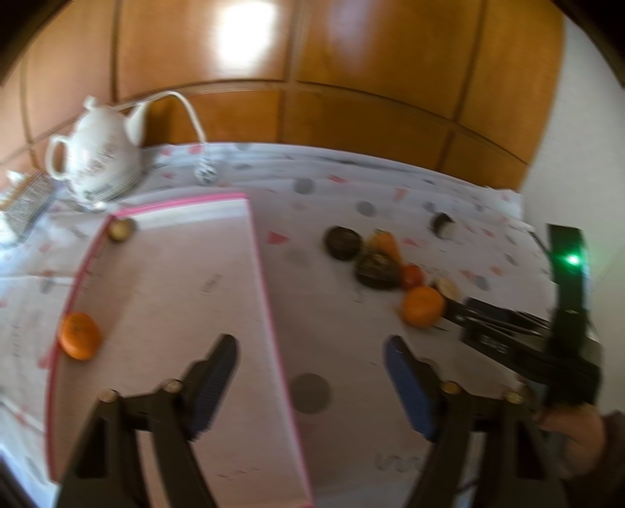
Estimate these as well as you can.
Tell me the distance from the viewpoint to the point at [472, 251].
0.326 meters
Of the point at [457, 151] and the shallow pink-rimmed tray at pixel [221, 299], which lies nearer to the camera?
the shallow pink-rimmed tray at pixel [221, 299]
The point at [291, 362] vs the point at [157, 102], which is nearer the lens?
the point at [291, 362]
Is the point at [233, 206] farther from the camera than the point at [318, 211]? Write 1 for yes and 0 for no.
0
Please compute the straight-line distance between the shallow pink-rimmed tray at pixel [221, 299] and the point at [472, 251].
0.370 meters
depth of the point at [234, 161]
0.401 meters
